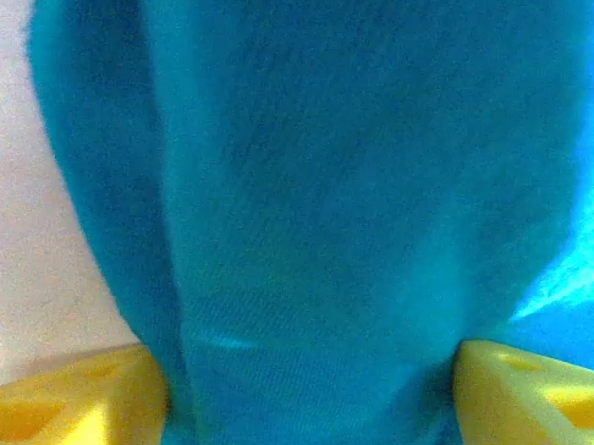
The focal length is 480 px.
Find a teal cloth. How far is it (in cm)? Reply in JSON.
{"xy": [313, 99], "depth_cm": 7.3}
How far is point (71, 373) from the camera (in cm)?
7.8
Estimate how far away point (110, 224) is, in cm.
7.8
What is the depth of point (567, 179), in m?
0.092
